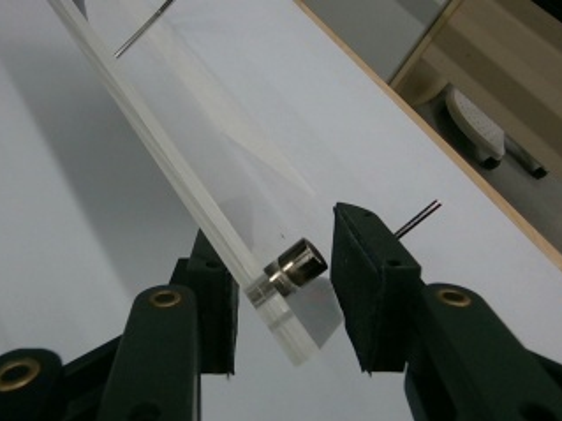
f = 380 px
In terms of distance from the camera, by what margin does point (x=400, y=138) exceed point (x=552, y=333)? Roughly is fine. About 0.09 m
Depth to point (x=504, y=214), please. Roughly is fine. About 0.46 m
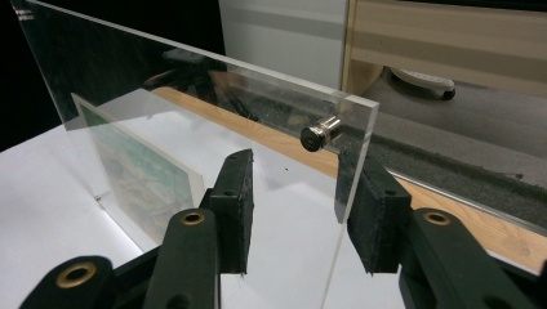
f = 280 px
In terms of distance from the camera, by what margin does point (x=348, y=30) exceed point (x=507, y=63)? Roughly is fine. About 0.27 m
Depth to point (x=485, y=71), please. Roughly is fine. About 1.05 m
